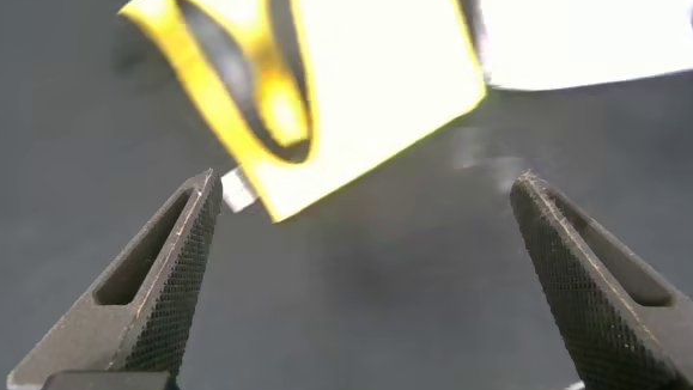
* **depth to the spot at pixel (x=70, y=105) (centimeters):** 23.7
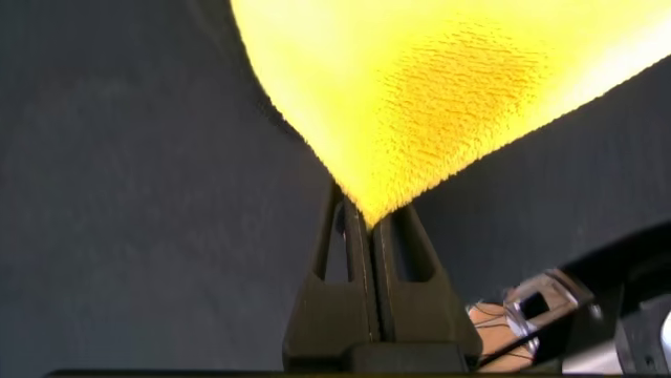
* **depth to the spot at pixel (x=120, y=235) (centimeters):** 24.3
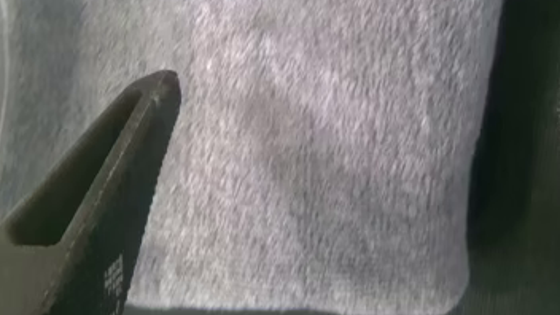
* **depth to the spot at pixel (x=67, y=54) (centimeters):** 17.6
